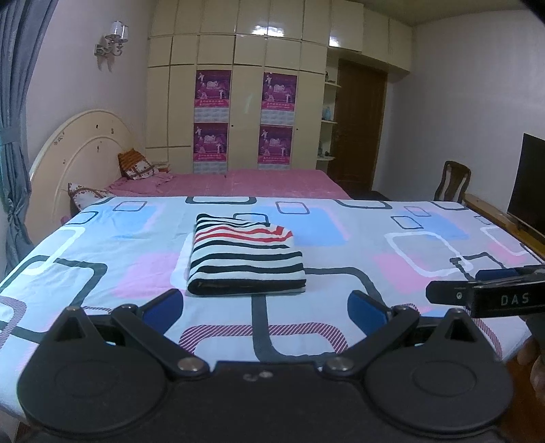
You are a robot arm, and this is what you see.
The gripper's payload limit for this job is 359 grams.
Out of the surface at (432, 189) and the surface at (137, 102), which is closer in?

The surface at (137, 102)

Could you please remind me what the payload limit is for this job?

359 grams

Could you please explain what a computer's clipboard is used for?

It temporarily holds copied or cut content so that it can be pasted elsewhere.

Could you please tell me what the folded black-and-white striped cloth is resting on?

The striped cloth is resting on the bed.

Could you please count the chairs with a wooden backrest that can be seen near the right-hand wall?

One chair

Is the surface at (466, 202) or is the surface at (62, 284) the farther one from the camera?

The surface at (466, 202)

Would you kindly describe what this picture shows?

A bedroom with a folded striped cloth on a patterned bedsheet, cream cupboards behind it, and a black robot gripper in the foreground.

Along the viewing direction, how far away is the bed at (341, 327) (feet)?

1.3 feet

